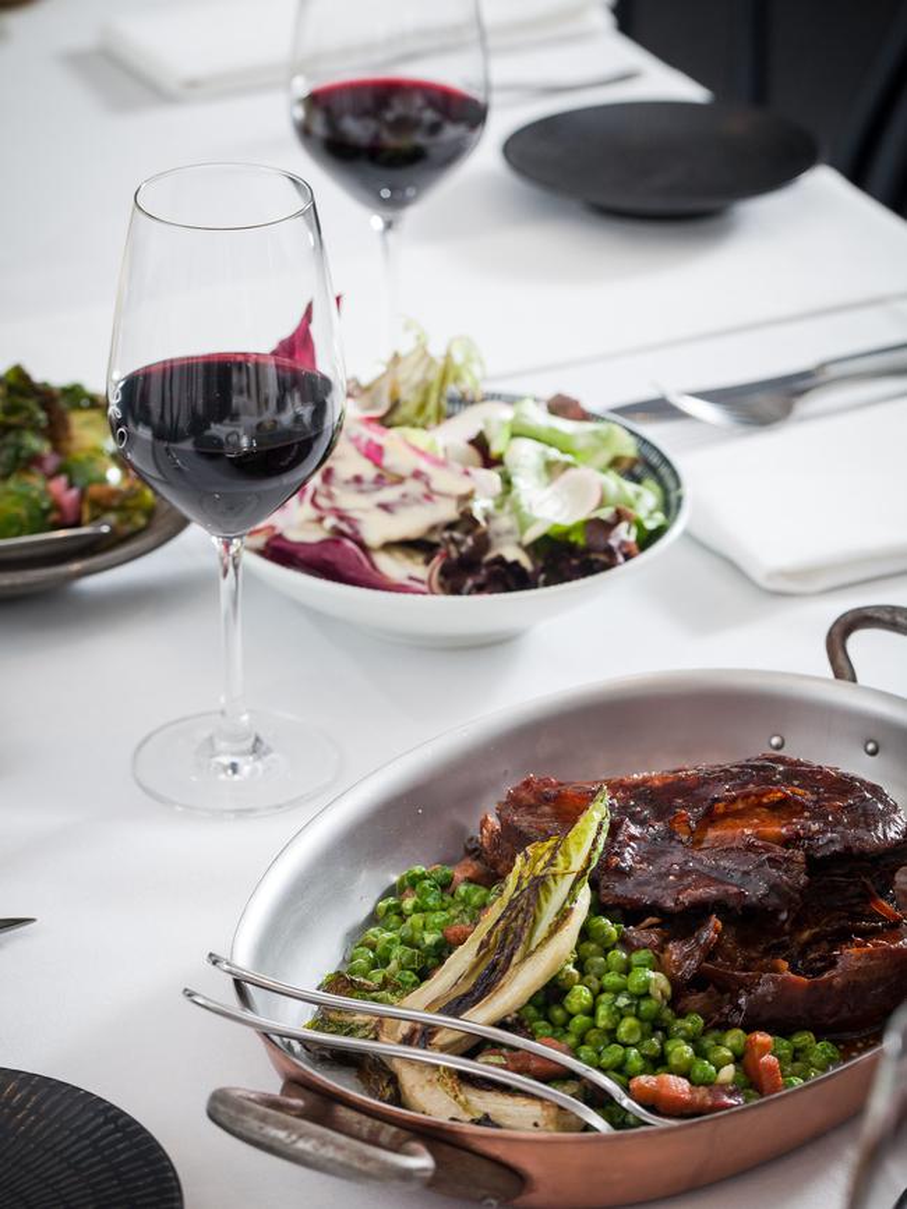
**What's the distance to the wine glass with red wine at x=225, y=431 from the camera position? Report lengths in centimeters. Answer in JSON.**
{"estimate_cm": 81.3}

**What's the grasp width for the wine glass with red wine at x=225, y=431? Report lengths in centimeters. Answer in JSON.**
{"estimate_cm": 7.9}

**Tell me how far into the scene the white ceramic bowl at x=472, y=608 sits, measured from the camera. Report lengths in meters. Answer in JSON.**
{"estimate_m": 0.913}

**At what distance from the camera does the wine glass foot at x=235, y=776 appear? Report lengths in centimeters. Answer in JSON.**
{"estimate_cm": 88.1}

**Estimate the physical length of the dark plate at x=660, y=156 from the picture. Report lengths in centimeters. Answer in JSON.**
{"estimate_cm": 18.2}

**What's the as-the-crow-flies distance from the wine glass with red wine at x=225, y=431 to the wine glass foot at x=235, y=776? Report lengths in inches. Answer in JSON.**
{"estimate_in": 5.5}

